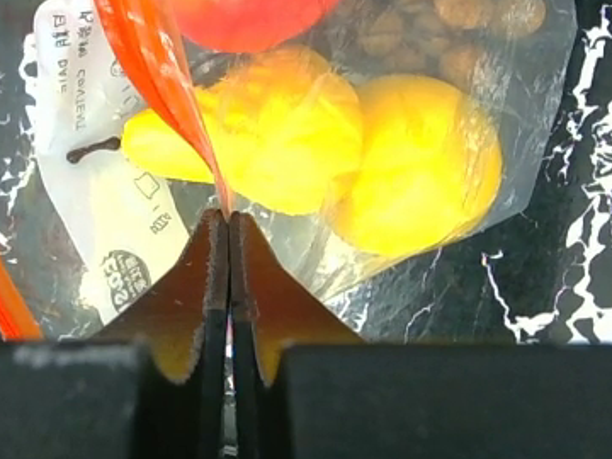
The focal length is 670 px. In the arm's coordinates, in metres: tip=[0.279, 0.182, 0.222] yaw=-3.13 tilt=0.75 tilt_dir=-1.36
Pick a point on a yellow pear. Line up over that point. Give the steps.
Yellow pear: at (281, 116)
Where the gripper would land: (281, 155)
Error right in the image: about -0.001 m
Error up in the image: about 0.015 m
Image right, in the arm's axes = (cos(yaw), sin(yaw)) = (cos(-3.13), sin(-3.13)) = (-1.000, -0.012)
Image up, in the arm's axes = (-sin(yaw), cos(yaw)) = (0.012, -1.000)
Move = error right * image right + error up * image up = -0.001 * (-1.000, -0.012) + 0.015 * (0.012, -1.000) = (0.001, -0.015) m
Target = tip + move = (0.279, 0.182) + (0.001, -0.015) = (0.280, 0.167) m
Distance to move = sqrt(0.001^2 + (-0.015)^2) = 0.015 m
Lined up already (within 0.02 m)? 0.015 < 0.02, so yes
